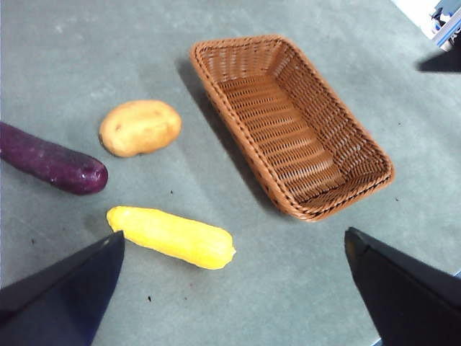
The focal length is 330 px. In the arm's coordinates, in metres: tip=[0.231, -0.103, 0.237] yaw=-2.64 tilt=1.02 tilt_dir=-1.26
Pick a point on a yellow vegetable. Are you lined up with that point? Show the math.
Yellow vegetable: pixel (173, 236)
Spot straight below the gripper: (166, 340)
Offset right in the image ≈ -0.009 m (as if seen from straight overhead; perspective puts the point's pixel right of the landing spot)
Offset up in the image ≈ 0.084 m
Image right, in the arm's axes = (cos(yaw), sin(yaw)) = (cos(-2.64), sin(-2.64)) = (-0.877, -0.481)
Image up, in the arm's axes = (-sin(yaw), cos(yaw)) = (0.481, -0.877)
Move = offset right * image right + offset up * image up = -0.009 * (-0.877, -0.481) + 0.084 * (0.481, -0.877) = (0.048, -0.069) m
Target = tip + move = (0.231, -0.103) + (0.048, -0.069) = (0.279, -0.172) m
Distance to move = sqrt(0.048^2 + (-0.069)^2) = 0.084 m
Lined up (within 0.02 m)? 0.084 >= 0.02, so no
